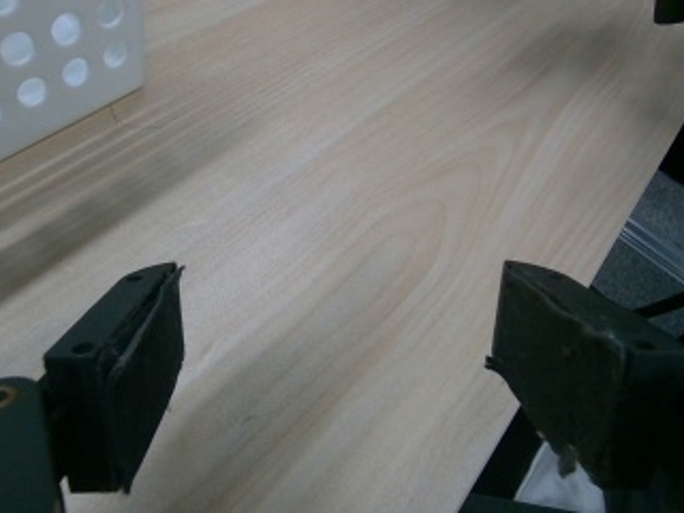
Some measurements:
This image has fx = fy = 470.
* **shallower of the point at (644, 204) and the basket seen at (11, 73):** The basket seen at (11, 73)
* **viewer distance to the point at (392, 75):** 0.217 metres
* **viewer distance to the point at (39, 370):** 0.115 metres
* **farther from lens, the point at (184, 257) or the point at (561, 246):** The point at (561, 246)
